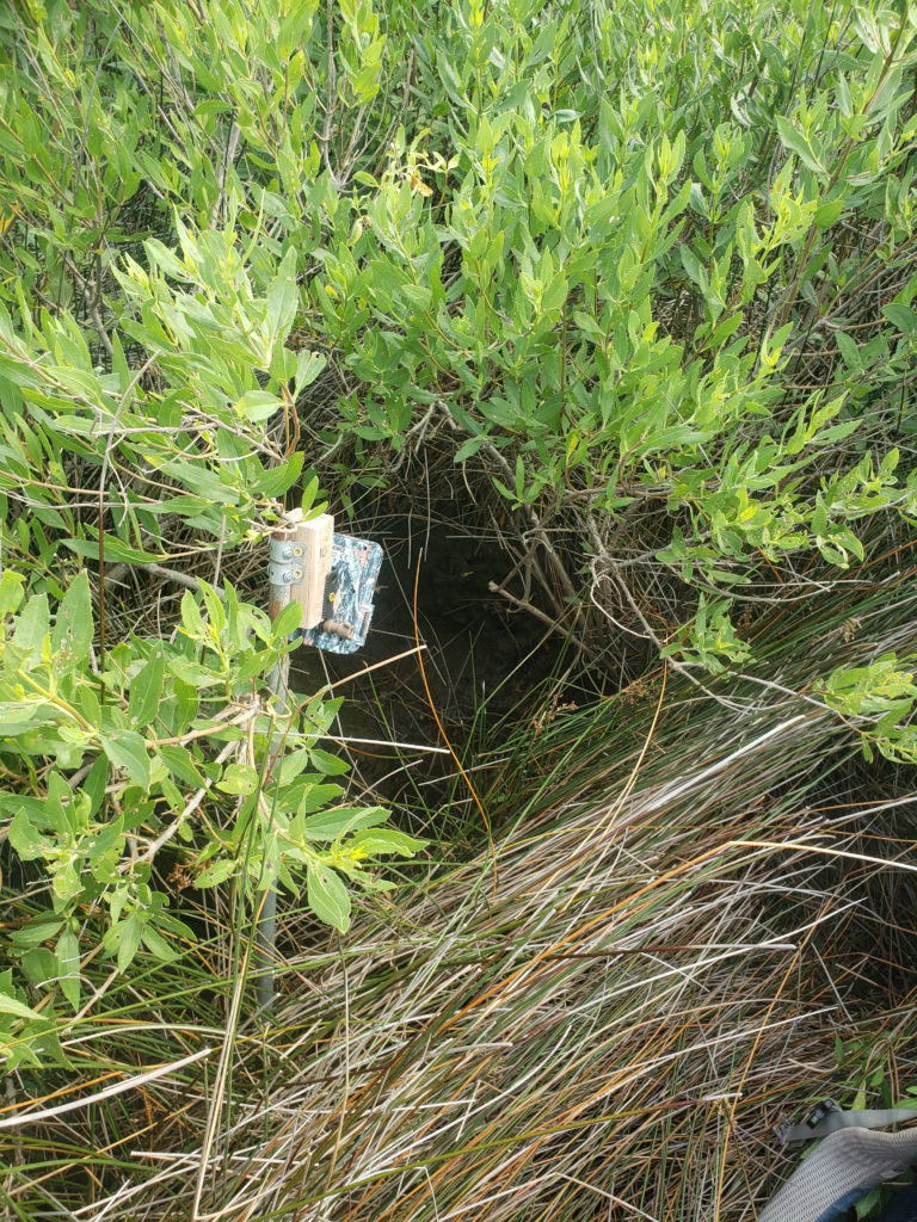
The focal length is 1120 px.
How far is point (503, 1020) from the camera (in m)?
1.248
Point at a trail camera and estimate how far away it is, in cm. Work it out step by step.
Location: (325, 580)
Edges: (296, 510), (355, 652)
Span in the image = √((355 - 296)² + (652 - 510)²) = 154 px
Real span ≈ 15.0 cm
Distance = focal length · real span / span in the image = 1120 · 15.0 / 154 = 109.1 cm
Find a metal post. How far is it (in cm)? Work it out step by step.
Location: (281, 692)
Edges: (262, 1007), (288, 526)
Span in the image = √((288 - 262)² + (1007 - 526)²) = 482 px
Real span ≈ 47.5 cm
Distance = focal length · real span / span in the image = 1120 · 47.5 / 482 = 110.4 cm
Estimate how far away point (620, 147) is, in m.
1.293
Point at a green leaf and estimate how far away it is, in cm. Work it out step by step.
Location: (73, 624)
Edges: (67, 670), (82, 569)
Span in the image = √((82 - 67)² + (670 - 569)²) = 102 px
Real span ≈ 8.4 cm
Distance = focal length · real span / span in the image = 1120 · 8.4 / 102 = 92.2 cm
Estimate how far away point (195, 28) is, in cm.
126.5
